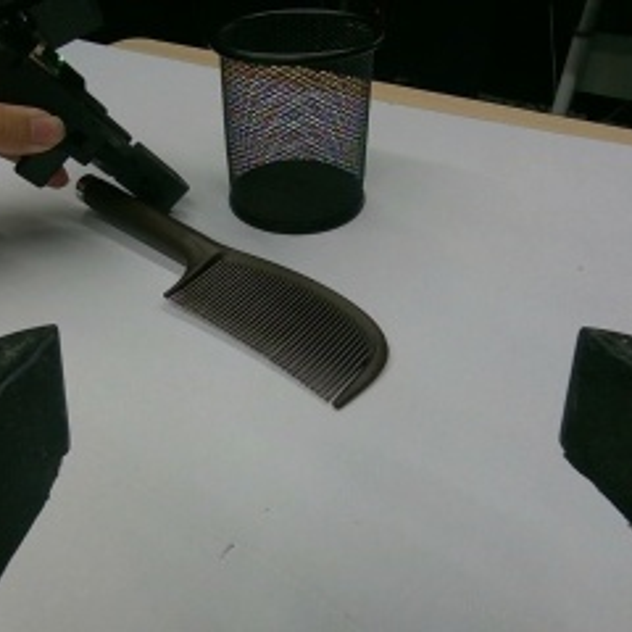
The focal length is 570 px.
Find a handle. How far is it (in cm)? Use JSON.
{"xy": [138, 217], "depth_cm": 31.5}
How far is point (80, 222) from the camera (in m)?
0.344
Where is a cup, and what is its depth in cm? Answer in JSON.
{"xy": [304, 167], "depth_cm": 30.0}
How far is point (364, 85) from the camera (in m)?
0.288
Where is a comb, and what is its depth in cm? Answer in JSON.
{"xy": [269, 306], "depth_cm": 27.0}
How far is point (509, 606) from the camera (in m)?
0.169
